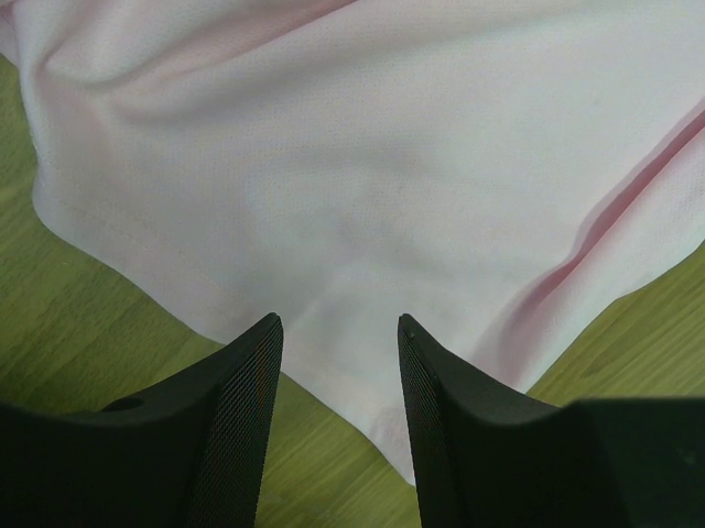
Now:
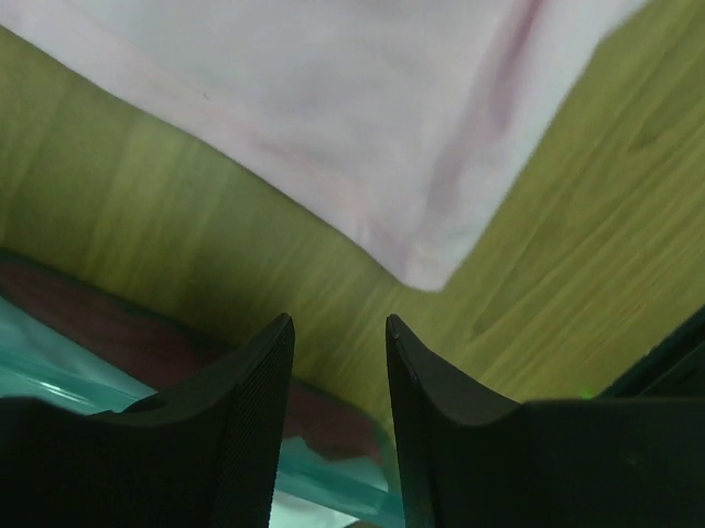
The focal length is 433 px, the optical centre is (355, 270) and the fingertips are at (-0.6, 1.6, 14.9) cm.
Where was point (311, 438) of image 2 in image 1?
out of view
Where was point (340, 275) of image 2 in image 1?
[343, 456]
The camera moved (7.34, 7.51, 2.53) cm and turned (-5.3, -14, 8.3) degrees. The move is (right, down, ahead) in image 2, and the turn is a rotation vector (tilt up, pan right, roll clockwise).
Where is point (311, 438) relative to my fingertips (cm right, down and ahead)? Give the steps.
Match in image 1: out of view, so can't triangulate
Depth by eye ~ 20.5 cm
Right of the camera = (x - centre x) * depth / focal length = (311 - 355) * 20.5 / 433 = -2.1 cm
Down from the camera = (y - centre y) * depth / focal length = (438 - 270) * 20.5 / 433 = 8.0 cm
Offset = (right, down, depth) - fingertips = (-2.1, 8.0, 20.5) - (-0.6, 1.6, 14.9) = (-1.5, 6.4, 5.6) cm
Between the fingers? no
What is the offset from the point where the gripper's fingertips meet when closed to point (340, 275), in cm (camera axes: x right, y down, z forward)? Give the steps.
Match in image 1: (343, 456)
Lens distortion: small
Without the rotation = (343, 456) rotated by (5.3, 14, -8.3) degrees = (473, 407)
Disparity in x = 473 - 340 = 133 px
Pixels from centre = 473 - 355 = 118 px
Depth = (focal length * move right - pixels from centre * move ahead) / disparity = (433 * 7.34 - 118 * 2.53) / 133 = (3178.22 - 298.54) / 133 = 2879.68 / 133 = 21.7 cm
Right of the camera = (x - centre x) * depth / focal length = (340 - 355) * 21.7 / 433 = -0.8 cm
Down from the camera = (y - centre y) * depth / focal length = (275 - 270) * 21.7 / 433 = 0.3 cm
Offset = (right, down, depth) - fingertips = (-0.8, 0.3, 21.7) - (-0.6, 1.6, 14.9) = (-0.2, -1.3, 6.8) cm
Between the fingers? no
